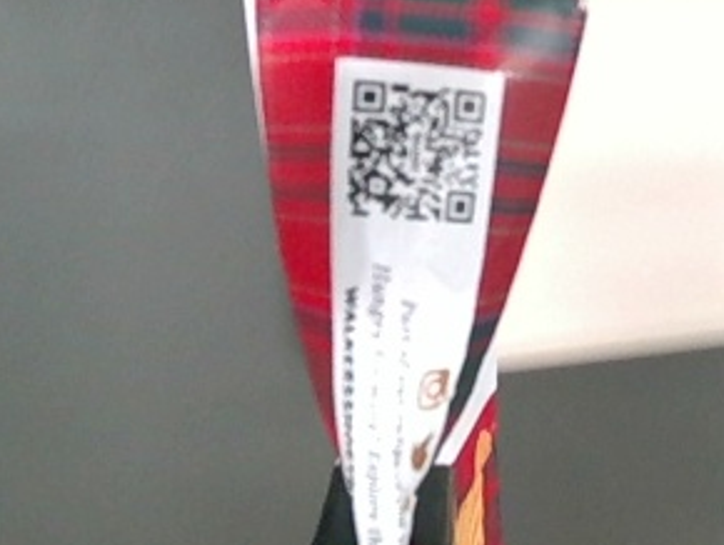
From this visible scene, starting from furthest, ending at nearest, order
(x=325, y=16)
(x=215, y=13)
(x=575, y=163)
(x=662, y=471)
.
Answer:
(x=662, y=471) → (x=575, y=163) → (x=215, y=13) → (x=325, y=16)

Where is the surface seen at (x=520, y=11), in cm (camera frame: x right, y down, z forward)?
(1.8, -2.9, 10.6)

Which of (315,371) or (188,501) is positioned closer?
(315,371)

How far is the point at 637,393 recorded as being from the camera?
19.98 inches

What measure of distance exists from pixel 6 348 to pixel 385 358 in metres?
0.398

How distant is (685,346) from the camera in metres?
0.504

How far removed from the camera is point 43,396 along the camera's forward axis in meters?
0.478

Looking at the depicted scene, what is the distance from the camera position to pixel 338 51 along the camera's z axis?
104mm

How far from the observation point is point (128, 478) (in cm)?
49.2

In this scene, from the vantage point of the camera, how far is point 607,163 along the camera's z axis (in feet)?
1.559

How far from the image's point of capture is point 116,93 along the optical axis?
0.447 m

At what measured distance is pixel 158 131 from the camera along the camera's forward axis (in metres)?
0.452

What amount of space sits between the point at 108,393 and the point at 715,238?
31.3 cm

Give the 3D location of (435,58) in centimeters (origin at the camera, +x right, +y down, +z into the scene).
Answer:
(0.8, -2.3, 10.4)

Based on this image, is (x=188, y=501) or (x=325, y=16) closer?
(x=325, y=16)

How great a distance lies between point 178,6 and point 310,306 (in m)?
0.358

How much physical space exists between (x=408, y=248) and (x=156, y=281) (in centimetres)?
37.6

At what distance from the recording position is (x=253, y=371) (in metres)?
0.485

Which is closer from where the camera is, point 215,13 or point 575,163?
point 215,13

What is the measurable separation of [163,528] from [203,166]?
0.597 ft

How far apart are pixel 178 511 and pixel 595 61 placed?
0.992 feet

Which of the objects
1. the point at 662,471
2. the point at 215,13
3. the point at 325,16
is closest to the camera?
the point at 325,16

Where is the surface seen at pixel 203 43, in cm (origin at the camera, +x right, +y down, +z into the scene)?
(-7.2, -10.5, 44.5)
